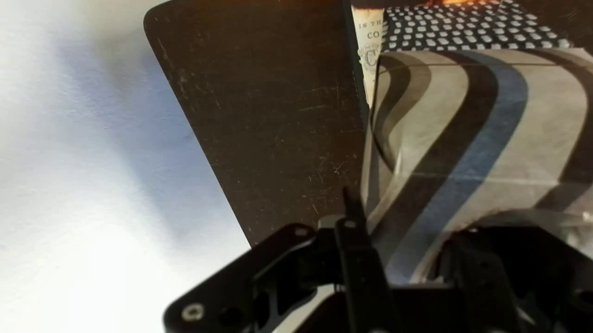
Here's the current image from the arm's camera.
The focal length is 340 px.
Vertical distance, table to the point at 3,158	10.8 cm
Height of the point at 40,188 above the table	9.5 cm
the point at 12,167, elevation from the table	10.7 cm
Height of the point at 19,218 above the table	14.7 cm
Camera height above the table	41.5 cm
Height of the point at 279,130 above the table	0.0 cm
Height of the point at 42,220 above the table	12.4 cm
